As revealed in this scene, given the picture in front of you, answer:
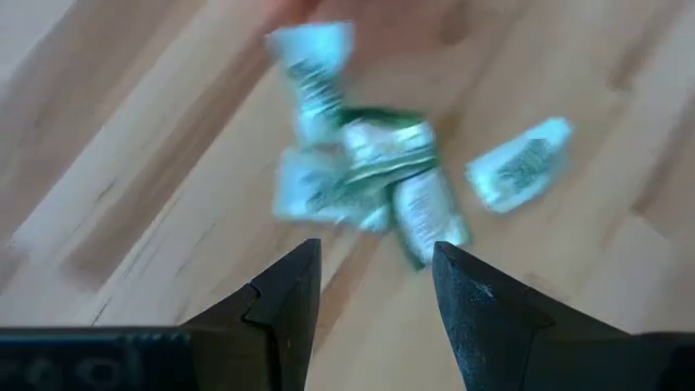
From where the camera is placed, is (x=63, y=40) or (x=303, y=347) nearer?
(x=303, y=347)

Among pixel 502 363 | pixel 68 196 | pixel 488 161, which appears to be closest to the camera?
pixel 502 363

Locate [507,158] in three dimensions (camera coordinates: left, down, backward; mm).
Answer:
(-89, -23, -199)

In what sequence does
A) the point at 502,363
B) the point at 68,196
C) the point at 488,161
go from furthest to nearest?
the point at 488,161 → the point at 68,196 → the point at 502,363

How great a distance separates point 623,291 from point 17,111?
1.117 feet

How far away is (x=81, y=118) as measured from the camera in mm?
162

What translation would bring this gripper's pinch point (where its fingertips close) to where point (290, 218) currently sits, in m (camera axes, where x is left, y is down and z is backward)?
(0.040, -0.009, -0.069)

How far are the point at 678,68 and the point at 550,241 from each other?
0.150m

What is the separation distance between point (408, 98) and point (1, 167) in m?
0.196

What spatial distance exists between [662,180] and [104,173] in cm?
32.3

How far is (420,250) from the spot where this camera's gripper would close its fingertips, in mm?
82

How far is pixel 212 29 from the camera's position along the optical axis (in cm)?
17.5

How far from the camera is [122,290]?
0.163 m

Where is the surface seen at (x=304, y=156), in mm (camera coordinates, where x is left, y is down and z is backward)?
(23, -21, -178)

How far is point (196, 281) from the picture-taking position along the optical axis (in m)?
0.170

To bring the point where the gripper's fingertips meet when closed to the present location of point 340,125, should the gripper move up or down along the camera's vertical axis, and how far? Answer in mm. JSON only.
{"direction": "up", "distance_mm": 56}

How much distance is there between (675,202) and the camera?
226 mm

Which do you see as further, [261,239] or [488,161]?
[488,161]

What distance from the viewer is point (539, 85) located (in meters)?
0.210

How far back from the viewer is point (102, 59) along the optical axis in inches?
6.49

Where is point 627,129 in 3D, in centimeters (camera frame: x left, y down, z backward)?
(-17.6, -4.4, -22.1)

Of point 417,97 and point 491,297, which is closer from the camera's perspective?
point 491,297

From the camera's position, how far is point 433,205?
188 mm

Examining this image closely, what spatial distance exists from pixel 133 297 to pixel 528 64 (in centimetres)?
24.8

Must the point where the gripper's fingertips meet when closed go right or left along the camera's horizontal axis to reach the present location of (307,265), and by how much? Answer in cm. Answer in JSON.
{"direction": "left", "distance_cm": 2.1}

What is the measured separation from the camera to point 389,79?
7.54 inches

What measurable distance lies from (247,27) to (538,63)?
16.9cm
